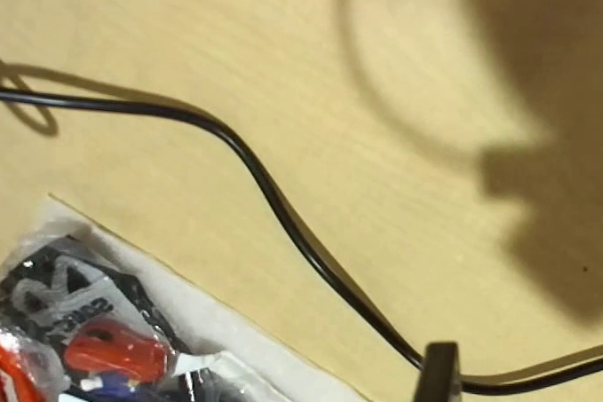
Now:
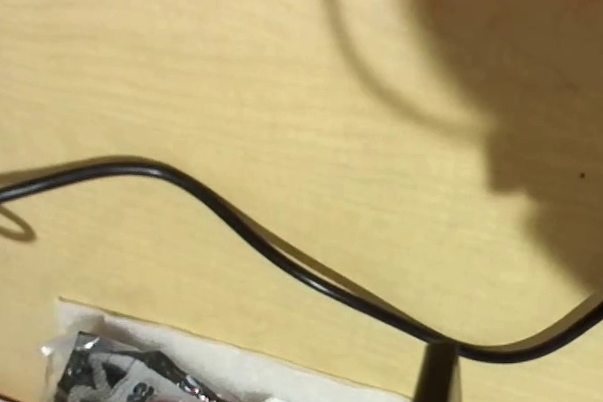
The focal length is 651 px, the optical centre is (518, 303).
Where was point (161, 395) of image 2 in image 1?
[116, 315]
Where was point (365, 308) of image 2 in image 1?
[357, 306]
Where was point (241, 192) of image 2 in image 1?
[288, 174]
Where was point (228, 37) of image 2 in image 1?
[342, 55]
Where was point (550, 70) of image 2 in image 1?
[593, 185]
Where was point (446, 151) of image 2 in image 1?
[485, 210]
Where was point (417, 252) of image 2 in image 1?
[423, 278]
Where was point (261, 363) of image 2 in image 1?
[230, 319]
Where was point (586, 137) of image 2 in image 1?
[600, 243]
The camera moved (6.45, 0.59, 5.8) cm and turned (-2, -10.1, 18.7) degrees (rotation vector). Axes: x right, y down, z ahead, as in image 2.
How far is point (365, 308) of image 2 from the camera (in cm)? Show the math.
Same point in image 1: (357, 306)
Lens distortion: small
With the camera's turn undone = (357, 306) rotated by (2, 10.1, -18.7) degrees = (478, 316)
Disparity in x = 478 − 365 = 113 px
Pixels from centre = 478 − 518 = -40 px
Depth = (focal length × move right − pixels from centre × move ahead) ÷ disparity = (651 × 6.45 − (-40) × 5.8) ÷ 113 = (4198.95 − (-232)) ÷ 113 = 4430.95 ÷ 113 = 39.2 cm
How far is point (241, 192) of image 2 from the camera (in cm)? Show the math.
Same point in image 1: (288, 174)
Lens distortion: small
With the camera's turn undone = (288, 174) rotated by (2, 10.1, -18.7) degrees = (377, 217)
Disparity in x = 377 − 241 = 136 px
Pixels from centre = 377 − 518 = -141 px
Depth = (focal length × move right − pixels from centre × move ahead) ÷ disparity = (651 × 6.45 − (-141) × 5.8) ÷ 136 = (4198.95 − (-817.8)) ÷ 136 = 5016.75 ÷ 136 = 36.9 cm
